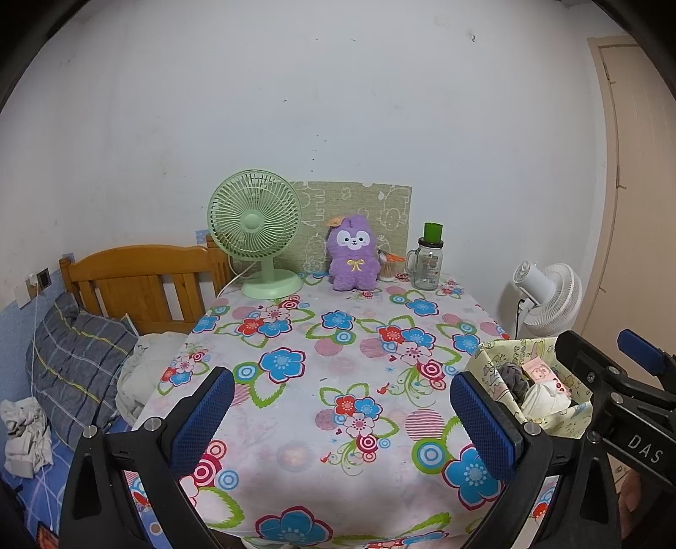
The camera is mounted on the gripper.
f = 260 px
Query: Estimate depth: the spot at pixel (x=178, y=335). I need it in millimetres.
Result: about 619 millimetres
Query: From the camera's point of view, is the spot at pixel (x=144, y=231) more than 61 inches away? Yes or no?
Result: no
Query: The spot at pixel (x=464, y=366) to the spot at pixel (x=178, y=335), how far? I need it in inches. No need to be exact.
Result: about 28 inches
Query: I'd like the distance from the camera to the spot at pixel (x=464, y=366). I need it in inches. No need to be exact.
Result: about 17 inches
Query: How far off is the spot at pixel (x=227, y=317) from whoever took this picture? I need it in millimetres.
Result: about 561 millimetres
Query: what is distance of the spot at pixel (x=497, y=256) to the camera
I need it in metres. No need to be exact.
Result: about 0.83 metres
